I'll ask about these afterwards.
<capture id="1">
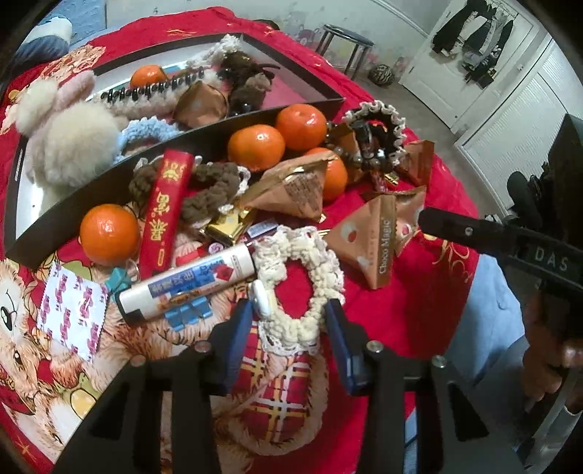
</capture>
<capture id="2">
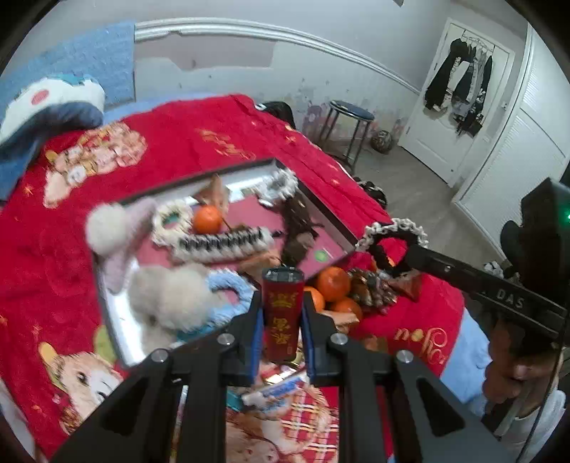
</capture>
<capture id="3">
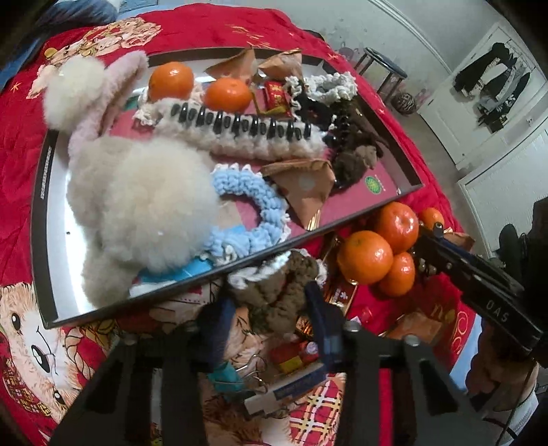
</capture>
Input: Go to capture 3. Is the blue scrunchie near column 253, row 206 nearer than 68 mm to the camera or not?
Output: no
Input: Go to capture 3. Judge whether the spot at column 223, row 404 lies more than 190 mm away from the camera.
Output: no
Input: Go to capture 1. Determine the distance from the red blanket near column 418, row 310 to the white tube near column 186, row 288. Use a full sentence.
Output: The red blanket near column 418, row 310 and the white tube near column 186, row 288 are 156 mm apart.
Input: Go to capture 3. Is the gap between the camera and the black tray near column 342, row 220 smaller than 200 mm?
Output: yes
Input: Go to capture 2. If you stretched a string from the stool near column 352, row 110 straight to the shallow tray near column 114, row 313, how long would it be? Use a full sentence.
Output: From the stool near column 352, row 110 to the shallow tray near column 114, row 313 it is 1375 mm.
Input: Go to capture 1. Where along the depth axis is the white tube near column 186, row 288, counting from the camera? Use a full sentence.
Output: In camera coordinates, the white tube near column 186, row 288 has a depth of 103 mm.
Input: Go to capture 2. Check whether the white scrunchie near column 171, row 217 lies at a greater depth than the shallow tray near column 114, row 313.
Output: yes
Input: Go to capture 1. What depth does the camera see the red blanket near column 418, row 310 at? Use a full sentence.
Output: Along the camera's viewing axis, the red blanket near column 418, row 310 is 143 mm out.
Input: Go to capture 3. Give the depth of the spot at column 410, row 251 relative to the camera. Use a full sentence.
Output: From the look of it, the spot at column 410, row 251 is 151 mm from the camera.
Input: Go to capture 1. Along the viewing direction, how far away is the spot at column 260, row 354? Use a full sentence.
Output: Along the camera's viewing axis, the spot at column 260, row 354 is 111 mm out.
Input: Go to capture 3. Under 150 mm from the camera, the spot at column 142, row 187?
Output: yes
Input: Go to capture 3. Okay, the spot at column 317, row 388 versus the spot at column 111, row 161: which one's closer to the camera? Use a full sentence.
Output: In the comparison between the spot at column 317, row 388 and the spot at column 111, row 161, the closer to the camera is the spot at column 111, row 161.
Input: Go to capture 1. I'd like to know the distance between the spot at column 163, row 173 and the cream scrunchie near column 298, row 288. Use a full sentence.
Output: As the crow flies, the spot at column 163, row 173 to the cream scrunchie near column 298, row 288 is 103 mm.
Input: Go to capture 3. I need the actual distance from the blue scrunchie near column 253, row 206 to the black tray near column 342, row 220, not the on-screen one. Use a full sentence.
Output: The distance from the blue scrunchie near column 253, row 206 to the black tray near column 342, row 220 is 59 mm.
